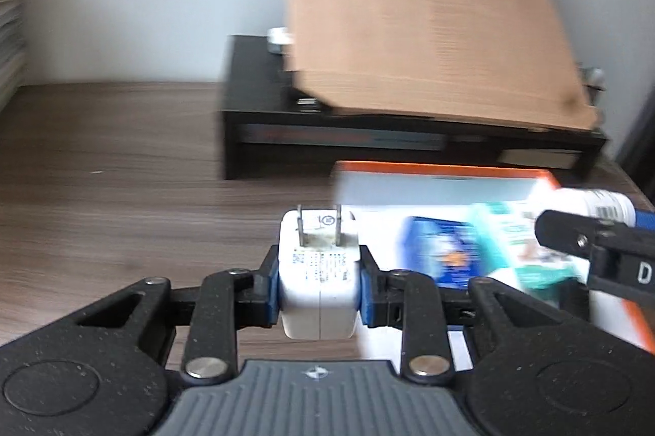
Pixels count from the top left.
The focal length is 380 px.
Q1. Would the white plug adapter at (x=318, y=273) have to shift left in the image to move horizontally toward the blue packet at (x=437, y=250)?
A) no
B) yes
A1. A

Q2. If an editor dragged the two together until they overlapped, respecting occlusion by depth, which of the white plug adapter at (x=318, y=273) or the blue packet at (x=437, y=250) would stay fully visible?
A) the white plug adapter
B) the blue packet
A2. A

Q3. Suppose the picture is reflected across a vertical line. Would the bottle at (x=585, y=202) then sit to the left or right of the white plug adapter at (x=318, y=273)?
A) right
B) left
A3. B

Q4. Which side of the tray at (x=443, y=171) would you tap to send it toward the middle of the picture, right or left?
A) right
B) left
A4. A

